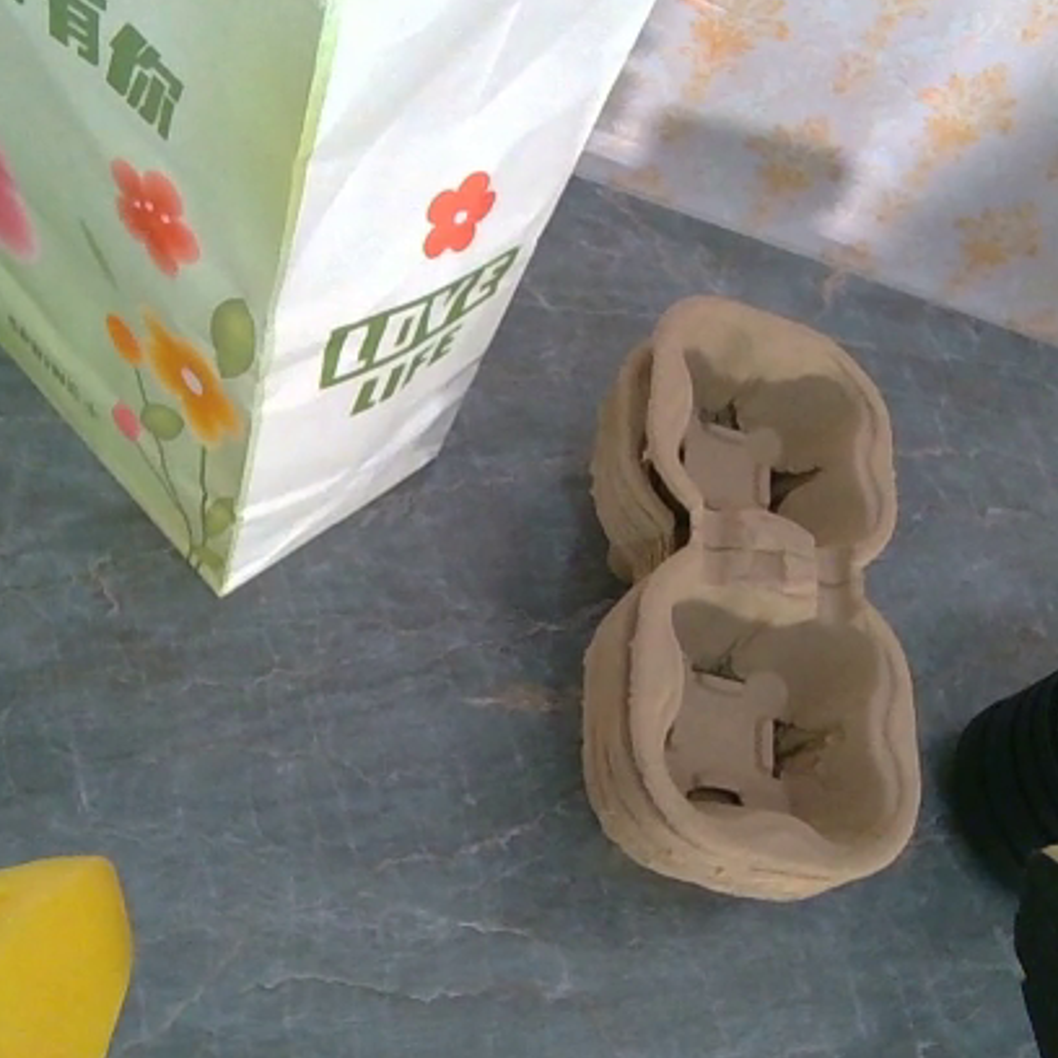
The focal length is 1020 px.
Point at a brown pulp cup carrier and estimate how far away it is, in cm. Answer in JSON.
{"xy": [748, 691], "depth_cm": 37.4}
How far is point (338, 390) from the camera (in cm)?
29.1
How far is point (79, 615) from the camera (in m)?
0.342
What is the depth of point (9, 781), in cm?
30.9
